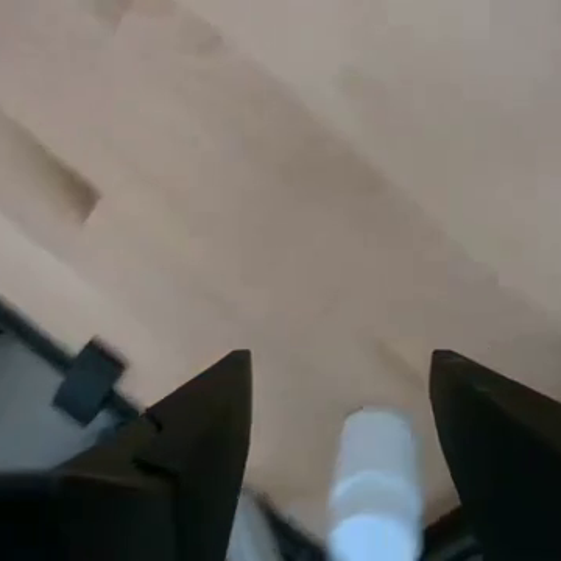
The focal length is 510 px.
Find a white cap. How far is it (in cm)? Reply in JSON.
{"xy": [376, 496], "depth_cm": 21.8}
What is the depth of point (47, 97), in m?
0.23
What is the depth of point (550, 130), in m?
0.20
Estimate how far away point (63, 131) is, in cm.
24.0
